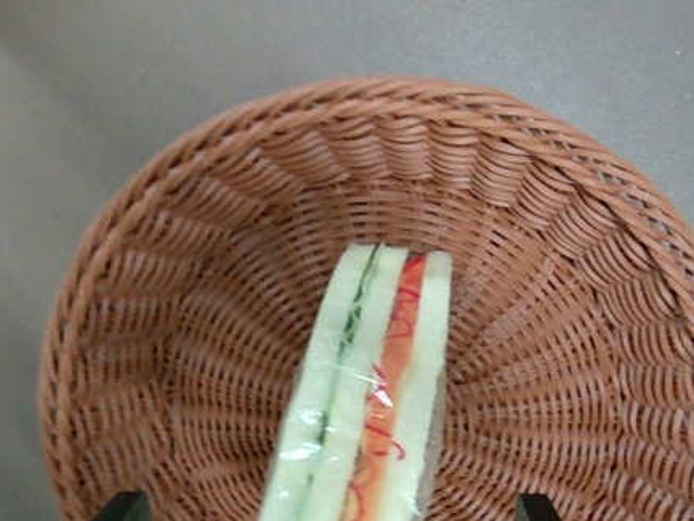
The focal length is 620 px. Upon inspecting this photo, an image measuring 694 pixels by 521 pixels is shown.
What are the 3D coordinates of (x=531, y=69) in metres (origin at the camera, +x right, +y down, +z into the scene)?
(0.081, -0.083, 0.272)

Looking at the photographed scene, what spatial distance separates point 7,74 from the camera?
12.05 inches

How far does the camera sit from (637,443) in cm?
26.8

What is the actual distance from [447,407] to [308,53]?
0.171 meters

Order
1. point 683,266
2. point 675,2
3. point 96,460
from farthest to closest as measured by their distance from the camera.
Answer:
point 96,460
point 675,2
point 683,266

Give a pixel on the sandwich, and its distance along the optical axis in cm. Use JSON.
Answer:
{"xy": [348, 456], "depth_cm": 20.5}

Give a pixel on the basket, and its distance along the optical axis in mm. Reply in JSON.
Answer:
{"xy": [589, 327], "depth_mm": 270}

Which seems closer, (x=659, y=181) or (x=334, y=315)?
(x=334, y=315)

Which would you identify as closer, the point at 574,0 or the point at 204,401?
the point at 574,0

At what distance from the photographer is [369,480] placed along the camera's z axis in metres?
0.202

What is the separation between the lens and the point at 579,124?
0.272 metres

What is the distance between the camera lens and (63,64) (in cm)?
30.2

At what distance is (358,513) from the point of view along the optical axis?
0.642ft

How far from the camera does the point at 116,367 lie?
28.6 cm

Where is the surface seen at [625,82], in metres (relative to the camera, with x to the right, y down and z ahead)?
(0.121, -0.077, 0.267)

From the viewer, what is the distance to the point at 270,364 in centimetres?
29.2

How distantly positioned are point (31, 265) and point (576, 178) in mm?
260

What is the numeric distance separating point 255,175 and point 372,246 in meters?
0.056

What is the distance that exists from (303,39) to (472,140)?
0.097 meters
